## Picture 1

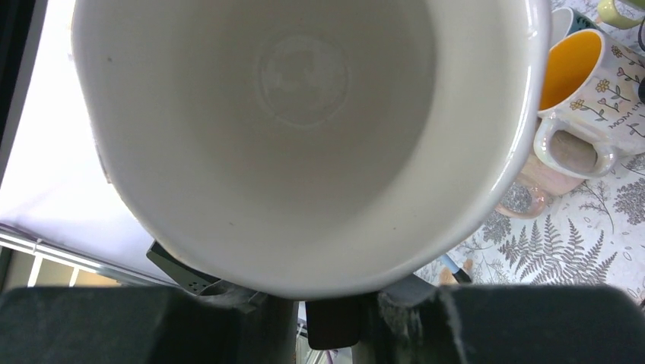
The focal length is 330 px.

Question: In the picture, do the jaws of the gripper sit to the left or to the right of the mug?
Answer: left

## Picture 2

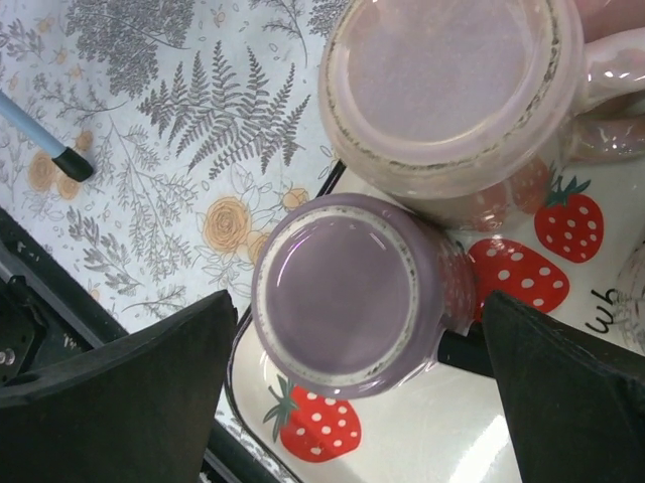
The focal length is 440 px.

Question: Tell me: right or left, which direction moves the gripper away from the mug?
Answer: left

